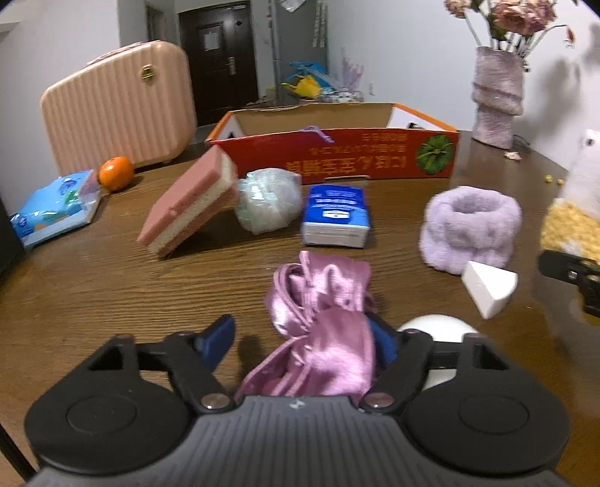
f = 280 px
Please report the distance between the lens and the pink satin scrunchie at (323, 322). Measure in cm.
12.0 cm
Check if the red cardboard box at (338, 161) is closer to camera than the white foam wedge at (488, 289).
no
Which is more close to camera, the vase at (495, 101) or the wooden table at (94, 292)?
the wooden table
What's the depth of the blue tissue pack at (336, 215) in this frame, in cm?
23.1 cm
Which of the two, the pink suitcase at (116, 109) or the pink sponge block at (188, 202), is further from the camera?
the pink suitcase
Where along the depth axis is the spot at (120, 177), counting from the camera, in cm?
38.3 cm
